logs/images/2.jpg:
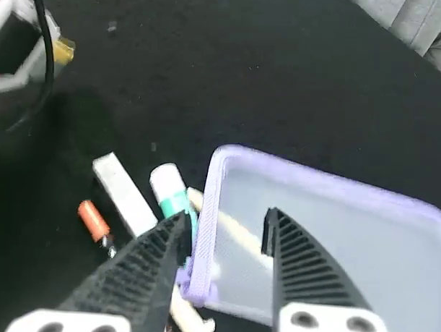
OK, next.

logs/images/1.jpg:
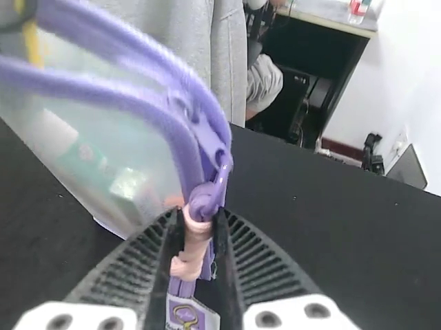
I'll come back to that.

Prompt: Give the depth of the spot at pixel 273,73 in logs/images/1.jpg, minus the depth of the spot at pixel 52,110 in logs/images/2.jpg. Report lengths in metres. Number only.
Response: 0.932

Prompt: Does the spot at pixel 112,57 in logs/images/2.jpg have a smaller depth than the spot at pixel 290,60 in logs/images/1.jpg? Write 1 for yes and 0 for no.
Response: 1

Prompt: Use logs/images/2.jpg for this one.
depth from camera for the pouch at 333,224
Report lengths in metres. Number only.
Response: 0.267

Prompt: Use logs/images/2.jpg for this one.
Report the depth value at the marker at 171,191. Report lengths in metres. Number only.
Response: 0.231

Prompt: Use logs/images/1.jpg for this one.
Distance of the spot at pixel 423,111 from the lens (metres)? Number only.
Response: 1.255

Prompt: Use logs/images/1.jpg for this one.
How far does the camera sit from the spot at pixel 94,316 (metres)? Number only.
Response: 0.073

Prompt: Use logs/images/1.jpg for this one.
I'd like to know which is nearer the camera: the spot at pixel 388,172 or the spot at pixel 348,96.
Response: spot at pixel 388,172

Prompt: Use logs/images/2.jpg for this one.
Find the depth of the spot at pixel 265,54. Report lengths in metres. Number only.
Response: 0.338

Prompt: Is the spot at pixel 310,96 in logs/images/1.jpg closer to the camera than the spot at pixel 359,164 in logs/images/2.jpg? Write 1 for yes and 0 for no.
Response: 0

